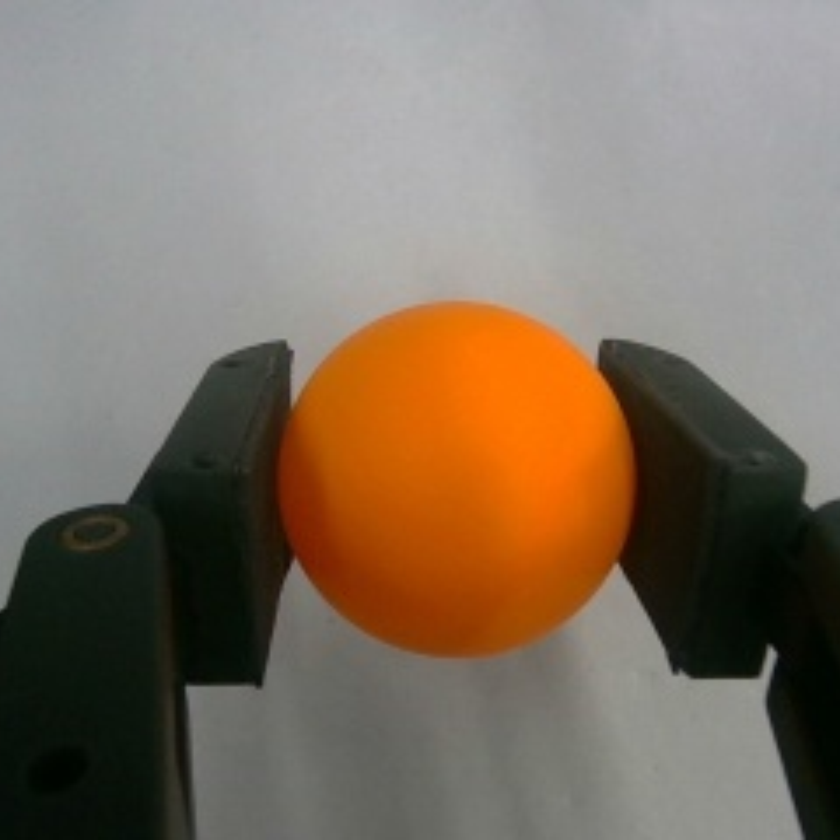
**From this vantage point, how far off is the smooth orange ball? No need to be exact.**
About 8 cm.

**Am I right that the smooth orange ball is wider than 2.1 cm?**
Yes.

